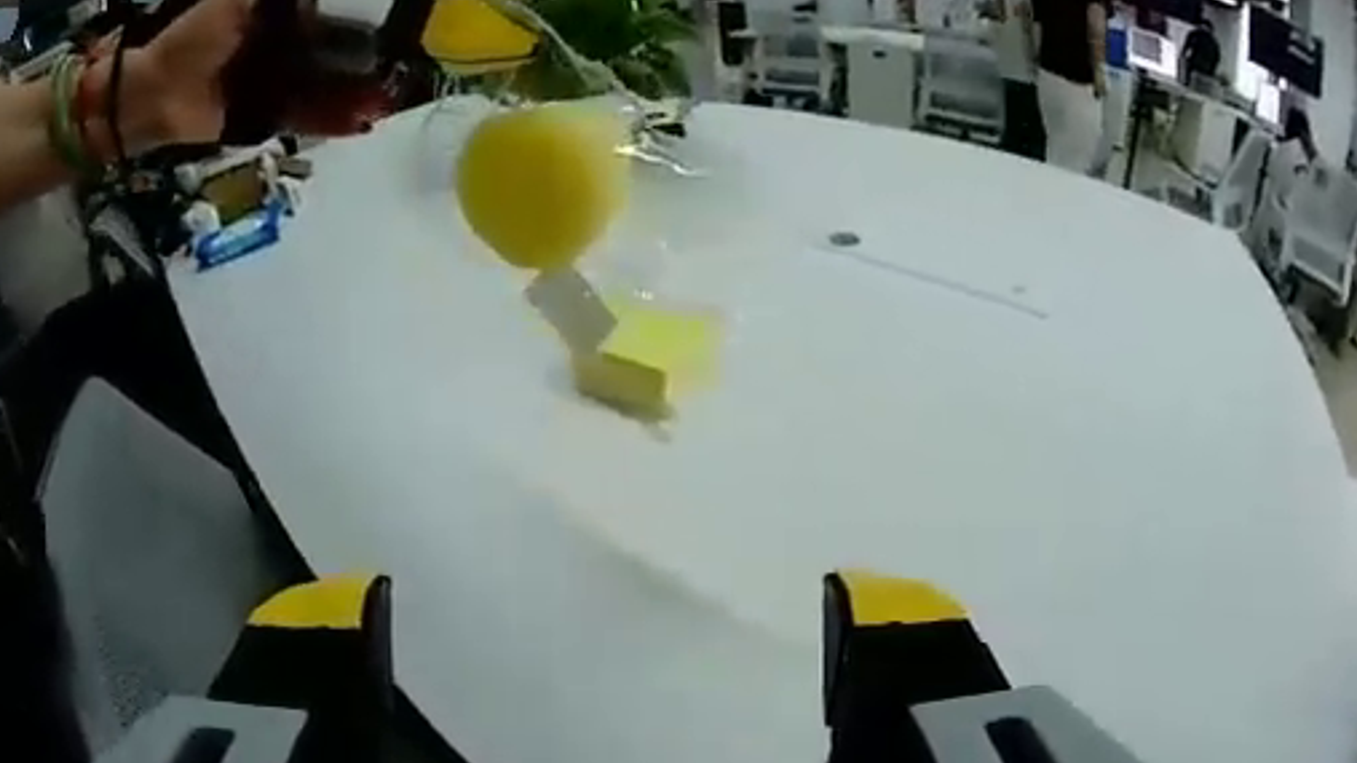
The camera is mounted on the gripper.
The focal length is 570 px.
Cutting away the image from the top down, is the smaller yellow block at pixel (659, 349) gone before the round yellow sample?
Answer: no
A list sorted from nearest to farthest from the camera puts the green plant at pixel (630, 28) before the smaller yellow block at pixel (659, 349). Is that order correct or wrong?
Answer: wrong
